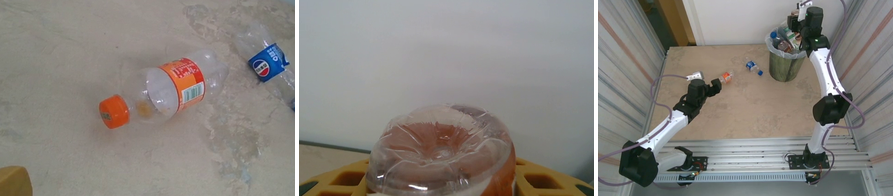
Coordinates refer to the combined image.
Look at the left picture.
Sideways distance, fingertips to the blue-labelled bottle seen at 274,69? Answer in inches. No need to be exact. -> right 6
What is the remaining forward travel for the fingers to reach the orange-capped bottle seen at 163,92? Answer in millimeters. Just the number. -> 175
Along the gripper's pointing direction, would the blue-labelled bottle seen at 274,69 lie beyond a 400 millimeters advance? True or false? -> False.
